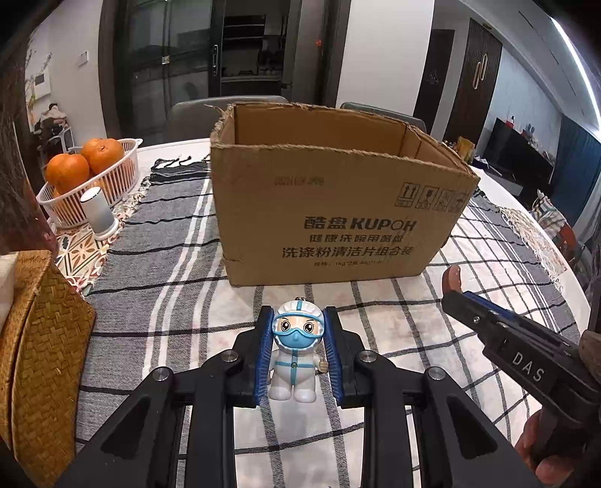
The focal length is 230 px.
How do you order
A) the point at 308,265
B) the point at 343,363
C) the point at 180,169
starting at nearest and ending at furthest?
the point at 343,363, the point at 308,265, the point at 180,169

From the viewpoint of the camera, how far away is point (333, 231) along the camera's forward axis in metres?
0.185

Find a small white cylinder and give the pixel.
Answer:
(100, 214)

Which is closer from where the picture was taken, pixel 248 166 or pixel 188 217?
pixel 248 166

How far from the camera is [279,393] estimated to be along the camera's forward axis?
0.092m

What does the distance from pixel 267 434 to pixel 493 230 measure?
0.552 metres

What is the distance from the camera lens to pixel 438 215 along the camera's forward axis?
18.2 cm

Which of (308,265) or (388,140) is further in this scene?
(388,140)

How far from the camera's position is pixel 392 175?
0.484 feet

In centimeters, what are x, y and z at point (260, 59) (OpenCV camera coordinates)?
(-53.9, -286.6, 243.5)

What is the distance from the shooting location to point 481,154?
2191mm

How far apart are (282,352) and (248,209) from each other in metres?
0.101

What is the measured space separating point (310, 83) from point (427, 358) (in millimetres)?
1671

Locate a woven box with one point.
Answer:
(41, 349)

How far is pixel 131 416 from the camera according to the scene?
4.4cm

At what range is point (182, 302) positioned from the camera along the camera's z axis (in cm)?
21.0

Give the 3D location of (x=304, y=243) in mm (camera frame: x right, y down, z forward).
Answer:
(6, -10, 192)

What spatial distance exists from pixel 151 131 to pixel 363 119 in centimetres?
162.5

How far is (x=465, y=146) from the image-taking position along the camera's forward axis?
75.10 inches

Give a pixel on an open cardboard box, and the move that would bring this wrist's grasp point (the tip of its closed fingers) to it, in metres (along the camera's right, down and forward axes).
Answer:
(331,203), offset (0.024, -0.072, 0.032)
